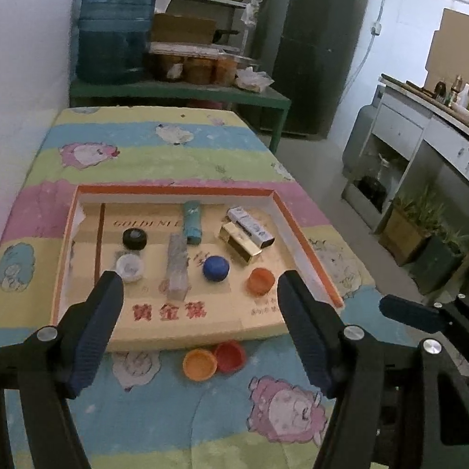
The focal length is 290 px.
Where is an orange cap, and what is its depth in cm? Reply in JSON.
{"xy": [260, 280], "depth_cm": 32.2}
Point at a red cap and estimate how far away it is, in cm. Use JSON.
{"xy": [230, 356], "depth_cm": 24.5}
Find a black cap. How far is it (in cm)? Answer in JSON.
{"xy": [134, 238], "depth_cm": 33.6}
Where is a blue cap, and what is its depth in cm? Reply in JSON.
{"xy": [215, 269], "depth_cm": 32.1}
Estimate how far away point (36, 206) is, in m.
0.375
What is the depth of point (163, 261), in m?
0.332
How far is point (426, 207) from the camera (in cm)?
110.5
